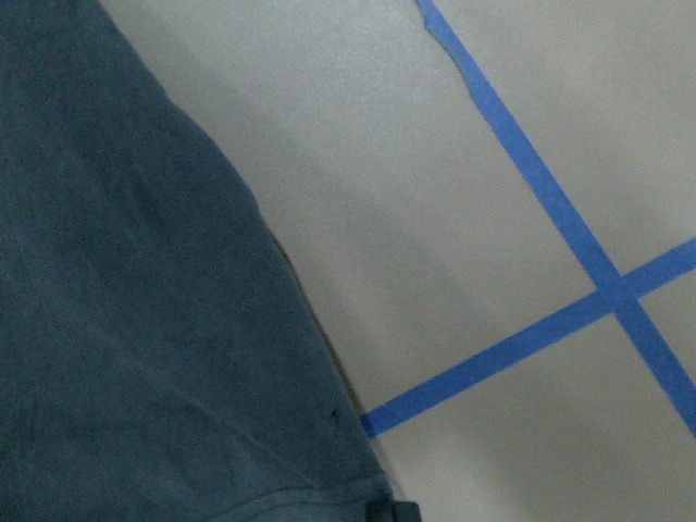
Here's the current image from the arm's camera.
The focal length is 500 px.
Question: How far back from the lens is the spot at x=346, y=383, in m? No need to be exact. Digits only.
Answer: 0.21

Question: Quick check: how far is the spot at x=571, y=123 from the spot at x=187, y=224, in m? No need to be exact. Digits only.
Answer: 0.17

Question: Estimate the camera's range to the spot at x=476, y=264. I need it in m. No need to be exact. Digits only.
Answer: 0.21

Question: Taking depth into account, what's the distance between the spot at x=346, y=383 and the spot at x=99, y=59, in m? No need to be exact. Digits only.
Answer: 0.19

